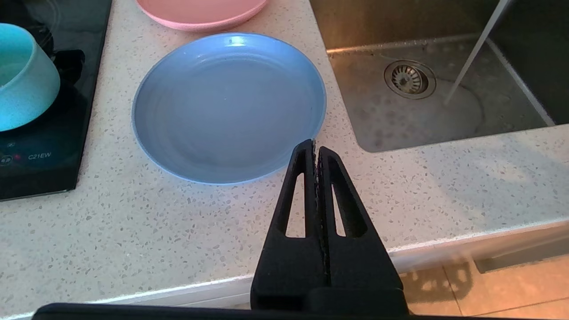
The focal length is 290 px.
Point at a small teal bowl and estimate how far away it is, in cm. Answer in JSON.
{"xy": [30, 81], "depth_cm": 27.0}
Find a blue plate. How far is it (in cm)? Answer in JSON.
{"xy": [230, 103], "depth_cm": 32.0}
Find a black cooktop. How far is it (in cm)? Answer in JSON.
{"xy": [66, 22], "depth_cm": 37.4}
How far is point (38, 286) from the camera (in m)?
0.23
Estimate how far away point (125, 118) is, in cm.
30.9
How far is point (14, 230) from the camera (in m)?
0.25
